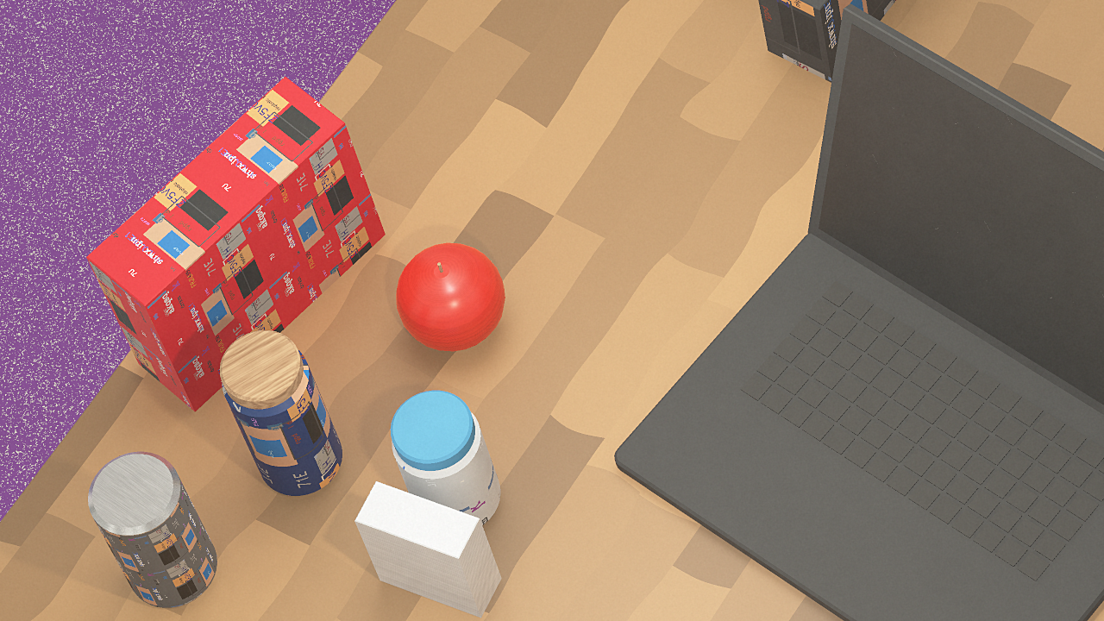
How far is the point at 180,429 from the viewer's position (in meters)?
2.880

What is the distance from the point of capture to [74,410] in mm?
4007

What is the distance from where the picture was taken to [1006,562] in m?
2.707

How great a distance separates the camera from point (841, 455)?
2.770 metres

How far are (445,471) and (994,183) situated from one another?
431 millimetres

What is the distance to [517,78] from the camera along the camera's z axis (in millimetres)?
2994

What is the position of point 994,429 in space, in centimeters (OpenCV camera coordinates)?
(31.3, 8.4, 276.1)

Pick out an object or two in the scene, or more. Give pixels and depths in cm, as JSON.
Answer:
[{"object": "box", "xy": [429, 548], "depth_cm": 269.2}, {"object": "laptop", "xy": [912, 363], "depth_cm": 279.8}]

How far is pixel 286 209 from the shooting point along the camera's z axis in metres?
2.817

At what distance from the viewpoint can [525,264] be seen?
2907 mm

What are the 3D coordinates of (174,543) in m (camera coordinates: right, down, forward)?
(-0.264, 0.163, 2.733)

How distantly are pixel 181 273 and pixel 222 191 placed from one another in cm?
7.0

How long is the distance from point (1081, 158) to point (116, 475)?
70.2cm

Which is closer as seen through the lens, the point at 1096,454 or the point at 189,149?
the point at 1096,454

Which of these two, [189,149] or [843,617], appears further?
[189,149]

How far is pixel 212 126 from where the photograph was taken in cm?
416.2

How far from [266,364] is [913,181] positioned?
47.5 cm

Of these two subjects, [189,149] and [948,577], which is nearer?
[948,577]
